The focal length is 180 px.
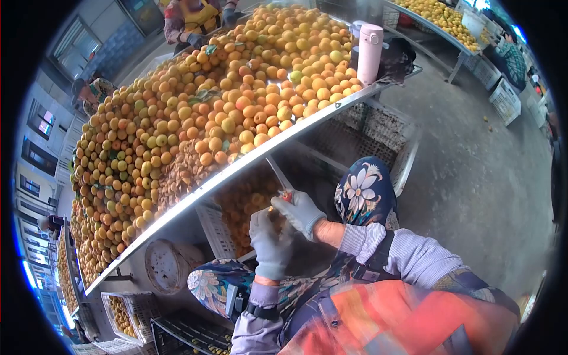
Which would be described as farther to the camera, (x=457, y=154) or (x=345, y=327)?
(x=457, y=154)

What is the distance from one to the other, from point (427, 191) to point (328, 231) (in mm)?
792

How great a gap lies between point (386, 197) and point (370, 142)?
0.60 meters

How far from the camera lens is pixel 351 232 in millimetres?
299

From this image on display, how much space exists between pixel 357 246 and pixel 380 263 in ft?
0.19

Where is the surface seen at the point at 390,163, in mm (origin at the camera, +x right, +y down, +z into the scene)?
(503, -99, 800)

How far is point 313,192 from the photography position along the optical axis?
81.5 cm

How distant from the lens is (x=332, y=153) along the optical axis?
87.3cm

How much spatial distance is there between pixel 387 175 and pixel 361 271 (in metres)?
0.21

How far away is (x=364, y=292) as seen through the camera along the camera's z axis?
0.783 feet

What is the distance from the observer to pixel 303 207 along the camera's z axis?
33.7 cm

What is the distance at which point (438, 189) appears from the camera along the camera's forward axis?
2.394 feet

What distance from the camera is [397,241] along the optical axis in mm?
258

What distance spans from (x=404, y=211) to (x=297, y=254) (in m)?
0.57

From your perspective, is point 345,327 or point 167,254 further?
point 167,254

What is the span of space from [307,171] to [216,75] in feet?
1.85

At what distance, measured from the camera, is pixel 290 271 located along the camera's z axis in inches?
29.33

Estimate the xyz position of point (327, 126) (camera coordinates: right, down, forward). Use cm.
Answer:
(20.1, -29.7, 90.1)

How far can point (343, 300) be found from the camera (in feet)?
0.78

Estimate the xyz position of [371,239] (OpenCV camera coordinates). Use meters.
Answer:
(0.141, 0.097, 0.280)
